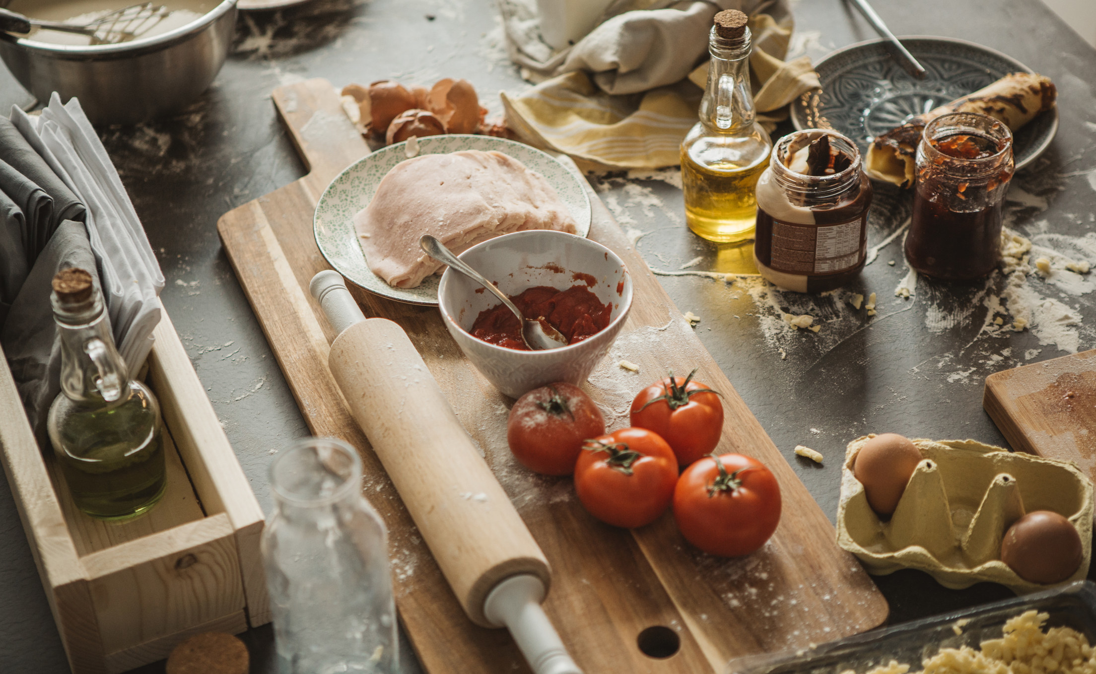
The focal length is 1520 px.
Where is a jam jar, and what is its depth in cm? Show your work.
Location: (960, 196)
Edges: (947, 280), (971, 113)
Size in pixels = √((971 - 947)² + (280 - 113)²) = 169 px
True size ≈ 12.3 cm
Depth = focal length · true size / size in pixels = 1520 · 12.3 / 169 = 110.6 cm
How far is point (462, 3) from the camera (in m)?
1.540
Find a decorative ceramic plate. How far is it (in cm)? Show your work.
Location: (391, 156)
Edges: (314, 233), (576, 171)
Size in pixels = √((576 - 314)² + (233 - 171)²) = 269 px
True size ≈ 21.1 cm
Depth = focal length · true size / size in pixels = 1520 · 21.1 / 269 = 119.2 cm
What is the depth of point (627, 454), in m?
0.935
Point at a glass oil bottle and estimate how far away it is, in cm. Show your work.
Location: (102, 411)
Edges: (69, 269), (126, 518)
Size in pixels = √((126 - 69)² + (518 - 269)²) = 255 px
True size ≈ 15.5 cm
Depth = focal length · true size / size in pixels = 1520 · 15.5 / 255 = 92.4 cm
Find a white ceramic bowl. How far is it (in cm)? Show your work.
Location: (518, 276)
Edges: (450, 331), (628, 274)
Size in pixels = √((628 - 450)² + (331 - 274)²) = 187 px
True size ≈ 12.9 cm
Depth = focal length · true size / size in pixels = 1520 · 12.9 / 187 = 104.9 cm
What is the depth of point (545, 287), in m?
1.073
